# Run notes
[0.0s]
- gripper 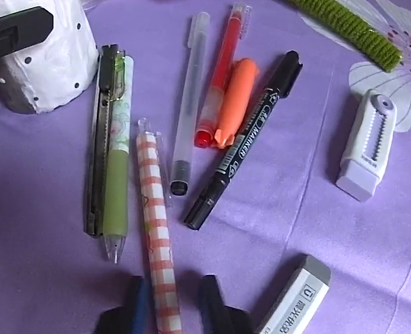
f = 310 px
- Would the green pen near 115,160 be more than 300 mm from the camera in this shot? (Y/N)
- N
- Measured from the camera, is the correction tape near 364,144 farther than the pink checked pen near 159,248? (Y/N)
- Y
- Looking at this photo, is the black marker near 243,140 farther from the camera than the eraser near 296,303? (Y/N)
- Y
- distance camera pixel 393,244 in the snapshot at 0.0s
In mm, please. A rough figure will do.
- about 134 mm
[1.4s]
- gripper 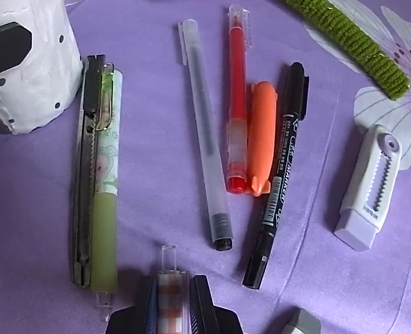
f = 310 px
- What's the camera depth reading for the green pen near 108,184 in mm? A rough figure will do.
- about 129 mm
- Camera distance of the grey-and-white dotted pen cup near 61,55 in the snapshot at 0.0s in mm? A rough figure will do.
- about 142 mm
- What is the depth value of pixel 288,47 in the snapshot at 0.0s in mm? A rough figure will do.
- about 204 mm
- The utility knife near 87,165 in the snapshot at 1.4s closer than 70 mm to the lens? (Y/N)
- N
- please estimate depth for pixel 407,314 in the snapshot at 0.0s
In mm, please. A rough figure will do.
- about 116 mm
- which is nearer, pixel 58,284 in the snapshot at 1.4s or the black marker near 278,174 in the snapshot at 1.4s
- pixel 58,284 in the snapshot at 1.4s
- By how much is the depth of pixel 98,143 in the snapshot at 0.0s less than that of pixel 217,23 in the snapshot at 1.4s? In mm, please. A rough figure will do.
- 46 mm
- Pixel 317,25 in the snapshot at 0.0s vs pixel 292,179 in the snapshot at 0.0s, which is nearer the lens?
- pixel 292,179 in the snapshot at 0.0s
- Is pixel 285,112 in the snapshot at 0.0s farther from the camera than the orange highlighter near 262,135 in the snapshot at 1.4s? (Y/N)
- Y
